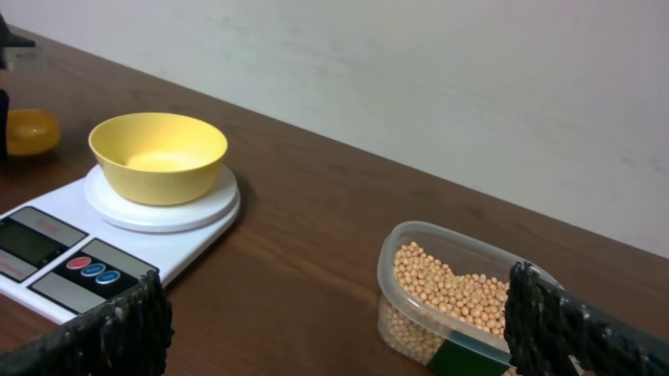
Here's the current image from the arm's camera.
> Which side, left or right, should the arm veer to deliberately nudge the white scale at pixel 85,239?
Left
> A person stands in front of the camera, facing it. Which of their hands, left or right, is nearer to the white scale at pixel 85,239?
Right
